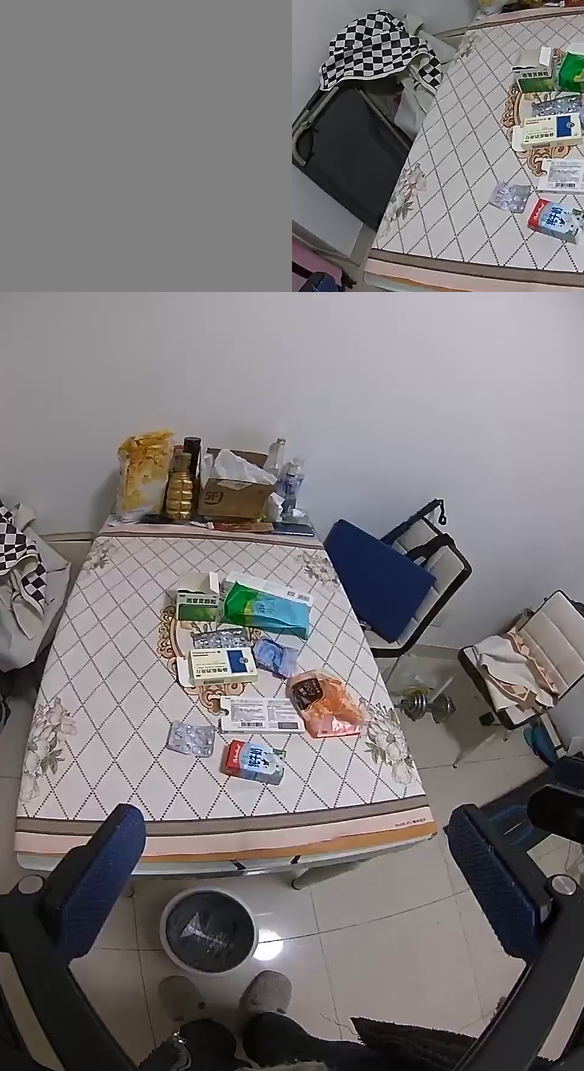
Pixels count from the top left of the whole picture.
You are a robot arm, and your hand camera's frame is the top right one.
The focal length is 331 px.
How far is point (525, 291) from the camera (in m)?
0.52
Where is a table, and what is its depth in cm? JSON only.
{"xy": [457, 159], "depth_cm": 73.5}
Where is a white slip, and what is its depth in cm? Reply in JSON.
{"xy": [579, 180], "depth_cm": 59.0}
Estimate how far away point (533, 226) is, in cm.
56.6
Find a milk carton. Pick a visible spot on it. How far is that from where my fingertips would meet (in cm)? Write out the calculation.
Where the fingertips would meet: pixel (479, 272), depth ≈ 12.9 cm
Milk carton: pixel (556, 220), depth ≈ 54.0 cm
Ahead = object depth - fingertip depth = 54.0 - 12.9 = 41.1 cm
Right of the fingertips ≈ 13.3 cm
Down from the fingertips ≈ 3.0 cm
Distance = √(ahead² + right² + down²) = √(41.1² + 13.3² + 3.0²) = 43.3 cm
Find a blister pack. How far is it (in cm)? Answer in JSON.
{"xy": [509, 198], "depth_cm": 62.7}
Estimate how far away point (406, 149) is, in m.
1.62
